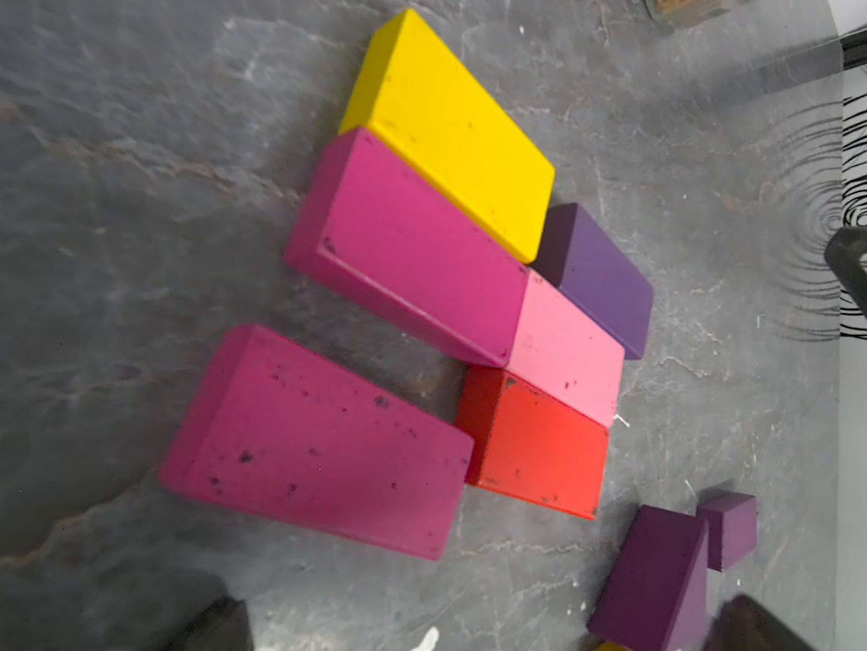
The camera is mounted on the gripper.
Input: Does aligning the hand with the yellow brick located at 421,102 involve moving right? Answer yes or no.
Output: no
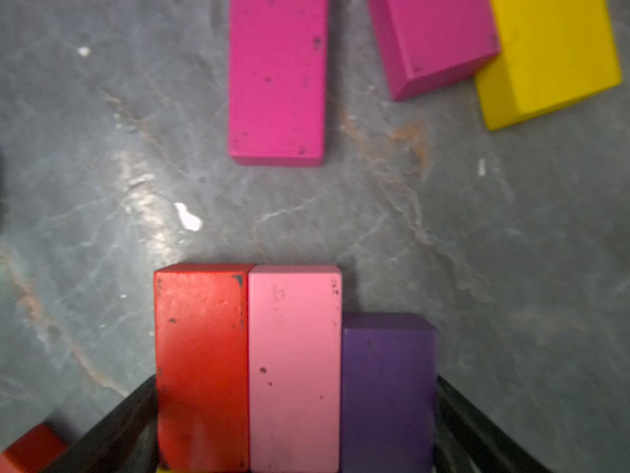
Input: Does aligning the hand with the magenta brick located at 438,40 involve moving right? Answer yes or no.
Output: yes
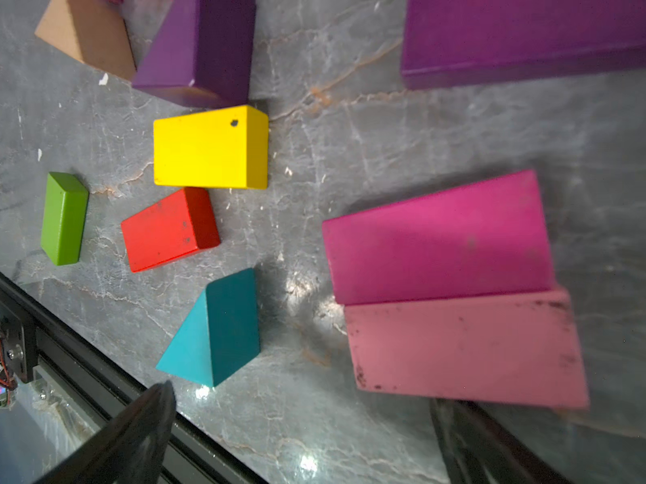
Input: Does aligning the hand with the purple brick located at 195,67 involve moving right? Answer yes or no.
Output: no
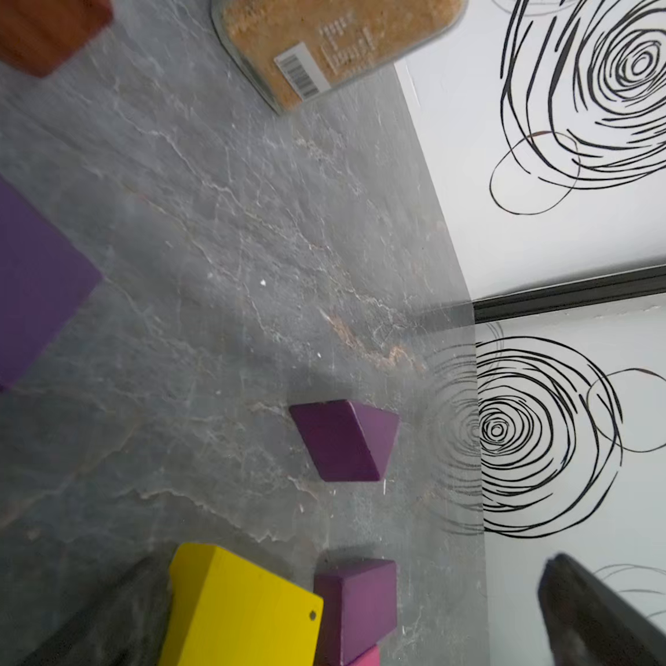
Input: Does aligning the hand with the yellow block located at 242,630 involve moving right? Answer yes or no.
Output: no
